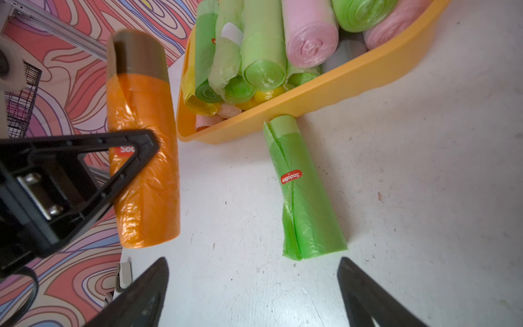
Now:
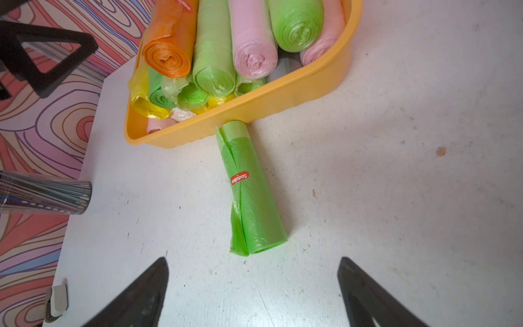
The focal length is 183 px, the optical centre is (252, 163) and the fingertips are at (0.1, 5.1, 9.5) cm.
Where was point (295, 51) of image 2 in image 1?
[359, 31]
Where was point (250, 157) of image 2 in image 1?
[302, 154]
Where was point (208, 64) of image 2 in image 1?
[258, 57]
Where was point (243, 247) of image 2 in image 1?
[296, 251]
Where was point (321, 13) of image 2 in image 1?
out of view
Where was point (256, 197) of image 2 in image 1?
[311, 198]
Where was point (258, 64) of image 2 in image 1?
[314, 51]
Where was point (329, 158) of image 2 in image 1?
[401, 156]
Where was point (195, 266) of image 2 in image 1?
[242, 261]
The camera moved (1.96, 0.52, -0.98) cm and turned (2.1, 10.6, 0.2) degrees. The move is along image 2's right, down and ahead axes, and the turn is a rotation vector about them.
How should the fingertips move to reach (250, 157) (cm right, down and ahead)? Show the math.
In image 1: (302, 154)
Lens distortion: small
Corrected for the turn = (302, 154) rotated by (-2.1, -10.6, -0.2) degrees = (267, 161)
Shift in x = 267 − 250 = 17 px
Pixels from centre = 267 − 252 = 15 px
Depth = (focal length × move right − pixels from centre × move ahead) / shift = (183 × 1.96 − 15 × (-0.98)) / 17 = (358.68 − (-14.7)) / 17 = 373.38 / 17 = 22.0 cm
Right of the camera = (x − centre x) × depth / focal length = (250 − 252) × 22.0 / 183 = -0.2 cm
Down from the camera = (y − centre y) × depth / focal length = (157 − 163) × 22.0 / 183 = -0.7 cm
Offset = (right, down, depth) − fingertips = (-0.2, -0.7, 22.0) − (0.1, 5.1, 9.5) = (-0.3, -5.8, 12.5) cm
Between the fingers? no
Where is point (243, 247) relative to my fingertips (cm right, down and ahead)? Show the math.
In image 1: (296, 251)
Lens distortion: small
Corrected for the turn = (296, 251) rotated by (-2.1, -10.6, -0.2) degrees = (262, 257)
Shift in x = 262 − 243 = 19 px
Pixels from centre = 262 − 252 = 10 px
Depth = (focal length × move right − pixels from centre × move ahead) / shift = (183 × 1.96 − 10 × (-0.98)) / 19 = (358.68 − (-9.8)) / 19 = 368.48 / 19 = 19.4 cm
Right of the camera ≈ -0.9 cm
Down from the camera ≈ 8.3 cm
Offset = (right, down, depth) − fingertips = (-0.9, 8.3, 19.4) − (0.1, 5.1, 9.5) = (-1.0, 3.2, 9.9) cm
Between the fingers? no
